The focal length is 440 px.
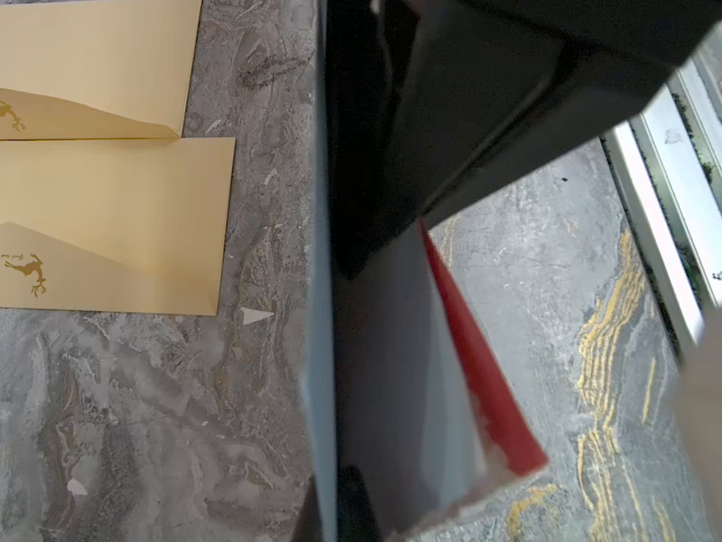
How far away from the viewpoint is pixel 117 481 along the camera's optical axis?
24.2 centimetres

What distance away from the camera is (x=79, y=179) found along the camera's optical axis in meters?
0.280

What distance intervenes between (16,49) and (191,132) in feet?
0.528

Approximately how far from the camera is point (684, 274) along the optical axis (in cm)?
24.2

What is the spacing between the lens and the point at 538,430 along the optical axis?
233 mm

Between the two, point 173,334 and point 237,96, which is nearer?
point 173,334

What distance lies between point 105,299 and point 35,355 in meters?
0.051

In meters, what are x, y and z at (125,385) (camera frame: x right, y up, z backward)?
(-0.136, -0.061, -0.252)

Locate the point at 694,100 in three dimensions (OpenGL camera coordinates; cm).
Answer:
(19.5, 9.4, -26.0)

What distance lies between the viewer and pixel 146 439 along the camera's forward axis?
0.804 feet

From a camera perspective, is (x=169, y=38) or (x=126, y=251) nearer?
(x=126, y=251)

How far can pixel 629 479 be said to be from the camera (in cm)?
22.6

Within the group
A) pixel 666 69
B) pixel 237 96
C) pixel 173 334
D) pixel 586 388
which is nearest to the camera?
pixel 666 69

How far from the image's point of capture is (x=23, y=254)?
0.885 feet

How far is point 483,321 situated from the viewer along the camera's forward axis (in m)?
0.245

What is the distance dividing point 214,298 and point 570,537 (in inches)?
8.53

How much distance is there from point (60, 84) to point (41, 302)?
0.486 feet

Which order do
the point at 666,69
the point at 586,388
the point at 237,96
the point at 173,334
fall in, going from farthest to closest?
the point at 237,96
the point at 173,334
the point at 586,388
the point at 666,69

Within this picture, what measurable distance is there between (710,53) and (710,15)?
11.14 inches

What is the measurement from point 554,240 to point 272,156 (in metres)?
0.175

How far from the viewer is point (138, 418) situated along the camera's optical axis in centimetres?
24.8

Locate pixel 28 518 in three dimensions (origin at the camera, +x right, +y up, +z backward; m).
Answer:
(-0.183, -0.126, -0.241)

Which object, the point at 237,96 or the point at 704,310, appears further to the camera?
the point at 237,96
